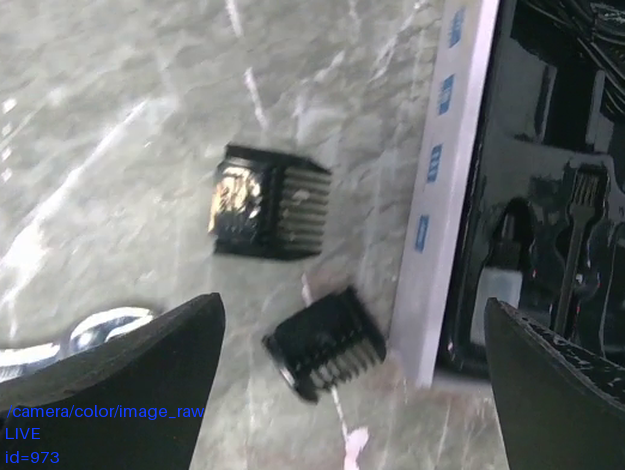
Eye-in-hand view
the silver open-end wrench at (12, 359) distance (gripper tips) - 17.2 cm
